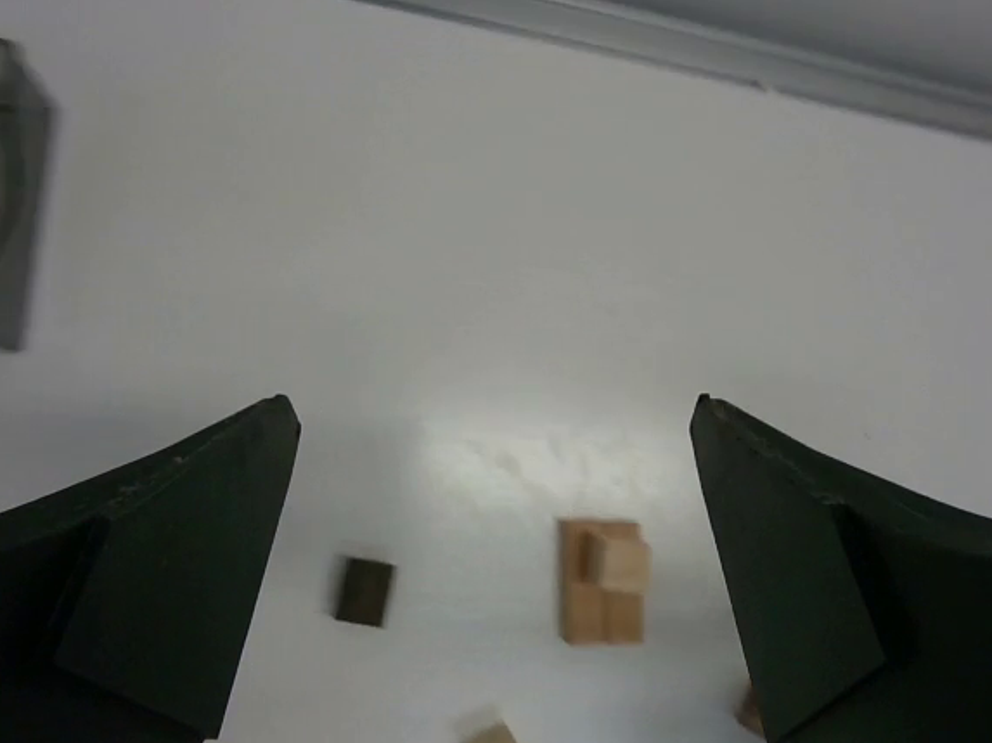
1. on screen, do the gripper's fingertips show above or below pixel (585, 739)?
Above
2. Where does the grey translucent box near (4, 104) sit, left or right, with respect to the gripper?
Left
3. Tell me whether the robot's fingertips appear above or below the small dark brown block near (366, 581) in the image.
Above
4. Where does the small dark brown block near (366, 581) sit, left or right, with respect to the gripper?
Left
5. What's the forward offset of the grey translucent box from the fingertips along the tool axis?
Roughly 273 mm
